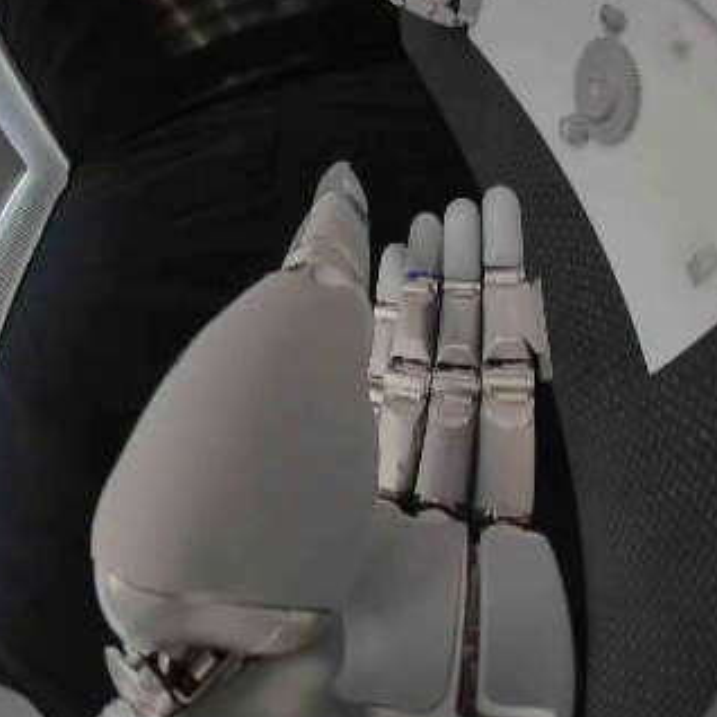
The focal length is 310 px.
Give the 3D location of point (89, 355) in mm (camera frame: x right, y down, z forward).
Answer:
(-872, 17, 758)

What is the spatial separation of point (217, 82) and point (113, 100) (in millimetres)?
596

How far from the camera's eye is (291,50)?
1.115m

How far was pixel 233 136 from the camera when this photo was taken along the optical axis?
3.557 ft

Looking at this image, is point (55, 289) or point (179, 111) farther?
point (179, 111)

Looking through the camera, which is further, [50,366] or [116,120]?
[116,120]

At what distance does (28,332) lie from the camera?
2.652 feet

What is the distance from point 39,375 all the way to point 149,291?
56.3 cm

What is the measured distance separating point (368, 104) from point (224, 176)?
630 millimetres

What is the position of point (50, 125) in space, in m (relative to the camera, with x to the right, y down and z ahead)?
(-1.706, -1.025, 0.935)

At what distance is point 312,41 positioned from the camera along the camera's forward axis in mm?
1098

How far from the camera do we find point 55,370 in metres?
0.743

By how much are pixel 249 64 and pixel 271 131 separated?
415 millimetres

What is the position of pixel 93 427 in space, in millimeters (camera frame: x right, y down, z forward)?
(-755, 188, 677)

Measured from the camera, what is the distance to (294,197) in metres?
0.916

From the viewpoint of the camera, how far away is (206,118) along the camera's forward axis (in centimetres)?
117.8

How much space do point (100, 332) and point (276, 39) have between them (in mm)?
1258

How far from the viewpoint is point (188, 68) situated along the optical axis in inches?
41.29

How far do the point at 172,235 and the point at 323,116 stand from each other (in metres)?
0.704

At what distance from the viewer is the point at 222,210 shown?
92.4cm

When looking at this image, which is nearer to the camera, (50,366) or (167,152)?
(50,366)
